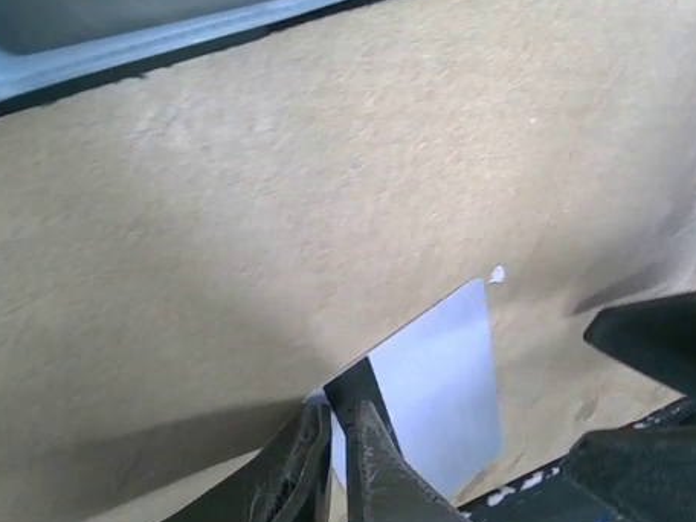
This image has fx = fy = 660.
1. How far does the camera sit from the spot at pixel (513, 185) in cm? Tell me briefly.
Around 15.1 centimeters.
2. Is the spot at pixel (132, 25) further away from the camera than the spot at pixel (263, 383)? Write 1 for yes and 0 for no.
0
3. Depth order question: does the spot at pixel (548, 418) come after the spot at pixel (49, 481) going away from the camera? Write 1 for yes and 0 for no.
1
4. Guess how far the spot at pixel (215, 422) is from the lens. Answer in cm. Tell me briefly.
The depth is 13.4 centimeters.
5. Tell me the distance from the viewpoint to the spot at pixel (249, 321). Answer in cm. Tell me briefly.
I'd estimate 12.6 centimeters.
